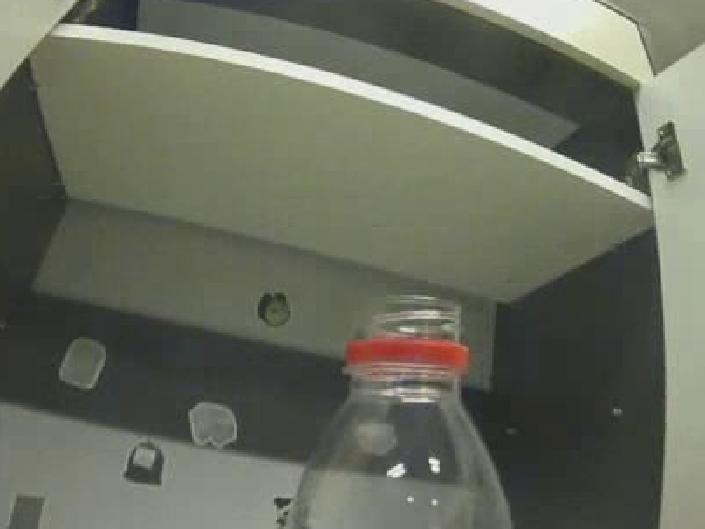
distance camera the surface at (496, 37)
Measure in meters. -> 0.448
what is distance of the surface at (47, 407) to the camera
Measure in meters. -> 0.440
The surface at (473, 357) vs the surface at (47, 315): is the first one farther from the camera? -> Yes
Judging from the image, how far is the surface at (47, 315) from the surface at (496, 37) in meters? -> 0.494
